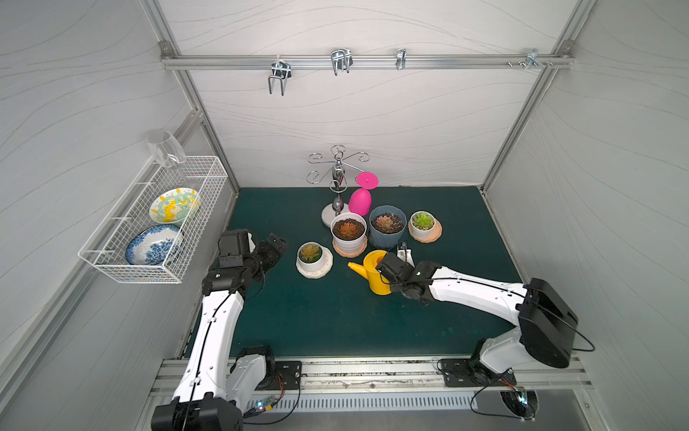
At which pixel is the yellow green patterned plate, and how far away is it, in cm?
(176, 205), 72.3 cm
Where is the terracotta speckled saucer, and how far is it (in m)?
(347, 255), 0.998 m
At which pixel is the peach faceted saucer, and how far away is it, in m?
(437, 231), 1.079 m
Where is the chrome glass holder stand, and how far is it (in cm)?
(337, 168), 91.0 cm
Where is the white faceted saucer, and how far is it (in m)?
(328, 264), 0.983 m
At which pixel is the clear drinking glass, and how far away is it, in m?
(165, 151), 0.716 m
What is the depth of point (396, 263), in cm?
66.9
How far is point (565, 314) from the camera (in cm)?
46.1
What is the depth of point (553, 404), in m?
0.716
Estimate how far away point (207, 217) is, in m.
0.712
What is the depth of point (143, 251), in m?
0.624
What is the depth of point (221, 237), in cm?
57.8
